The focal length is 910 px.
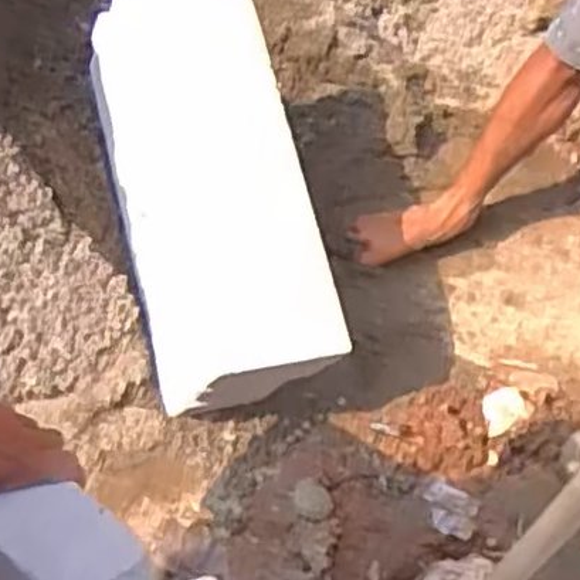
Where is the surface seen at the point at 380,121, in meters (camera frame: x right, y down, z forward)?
(0.158, -0.295, 1.597)

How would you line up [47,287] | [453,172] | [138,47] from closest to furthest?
[47,287], [138,47], [453,172]

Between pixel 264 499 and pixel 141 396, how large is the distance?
23.2 centimetres

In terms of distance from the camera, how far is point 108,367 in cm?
127.5

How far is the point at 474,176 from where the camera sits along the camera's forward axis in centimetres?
148.7

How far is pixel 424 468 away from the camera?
1.37 metres

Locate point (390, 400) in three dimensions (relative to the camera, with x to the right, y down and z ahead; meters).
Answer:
(0.154, 0.169, 1.411)

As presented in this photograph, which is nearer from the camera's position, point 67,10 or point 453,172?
point 67,10

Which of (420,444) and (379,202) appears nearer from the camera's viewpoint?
(420,444)

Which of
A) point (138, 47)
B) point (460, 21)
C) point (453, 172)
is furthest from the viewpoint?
point (460, 21)

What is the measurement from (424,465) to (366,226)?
0.43m

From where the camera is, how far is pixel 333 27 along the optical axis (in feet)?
5.14

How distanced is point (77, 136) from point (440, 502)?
760 mm

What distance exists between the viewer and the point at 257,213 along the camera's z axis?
1323 mm

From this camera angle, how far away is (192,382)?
128.8 centimetres

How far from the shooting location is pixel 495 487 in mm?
1364

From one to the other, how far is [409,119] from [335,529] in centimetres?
70.8

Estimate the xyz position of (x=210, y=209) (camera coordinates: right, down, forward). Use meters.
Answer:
(-0.116, -0.118, 1.329)

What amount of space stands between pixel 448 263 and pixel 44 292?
68.1 cm

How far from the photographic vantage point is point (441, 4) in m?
1.76

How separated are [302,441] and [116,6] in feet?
2.35

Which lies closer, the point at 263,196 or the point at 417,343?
the point at 263,196

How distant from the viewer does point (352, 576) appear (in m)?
1.27
